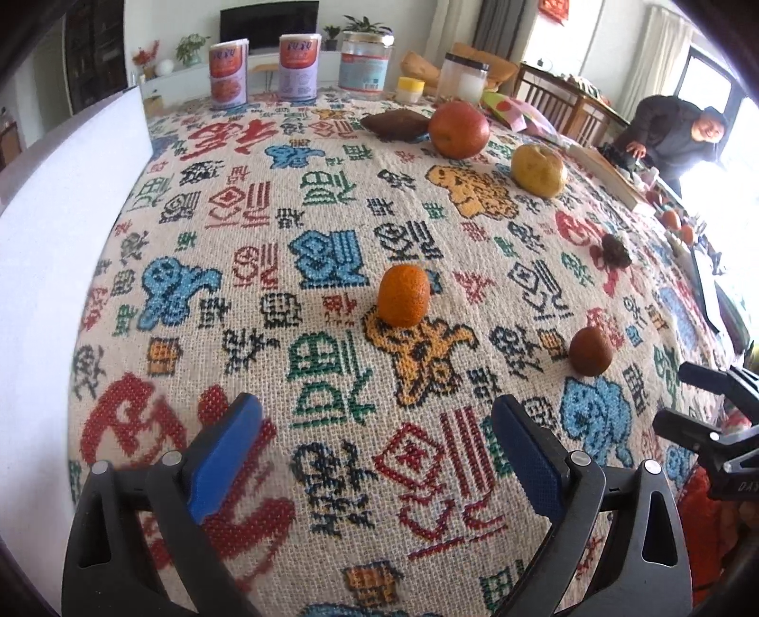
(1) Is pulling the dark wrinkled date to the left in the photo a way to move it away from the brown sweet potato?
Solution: No
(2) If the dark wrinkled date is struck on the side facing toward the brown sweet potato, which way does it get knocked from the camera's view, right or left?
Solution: Right
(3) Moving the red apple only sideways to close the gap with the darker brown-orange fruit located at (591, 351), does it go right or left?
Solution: Right
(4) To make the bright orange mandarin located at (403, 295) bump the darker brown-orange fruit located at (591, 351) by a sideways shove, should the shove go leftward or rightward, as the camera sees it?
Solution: Rightward
